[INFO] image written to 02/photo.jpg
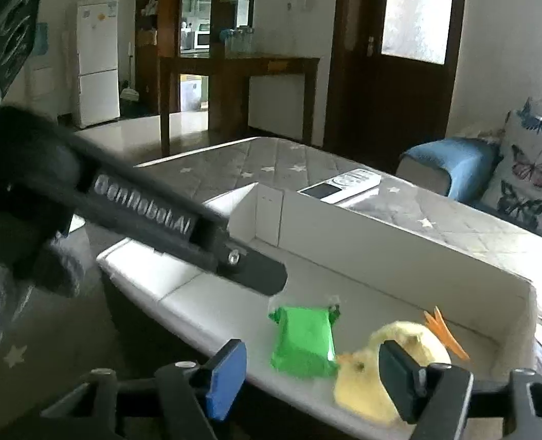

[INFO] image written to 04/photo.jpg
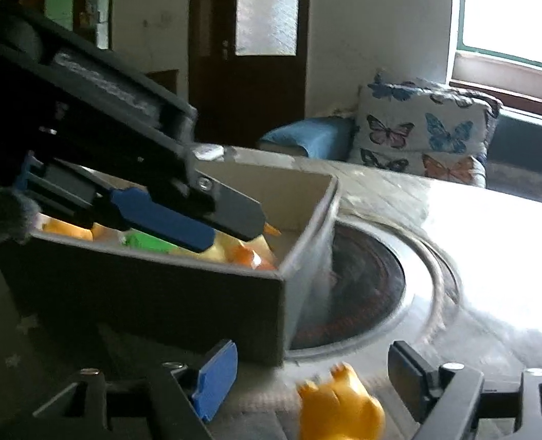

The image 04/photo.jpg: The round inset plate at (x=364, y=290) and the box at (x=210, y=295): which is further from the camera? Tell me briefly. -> The round inset plate, by depth.
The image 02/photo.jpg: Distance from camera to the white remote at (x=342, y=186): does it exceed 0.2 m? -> yes
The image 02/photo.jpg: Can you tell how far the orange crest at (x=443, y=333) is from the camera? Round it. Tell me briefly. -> About 0.23 m.
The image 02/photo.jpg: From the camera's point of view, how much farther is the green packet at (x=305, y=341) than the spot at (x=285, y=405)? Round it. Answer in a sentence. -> Depth difference is 0.07 m.
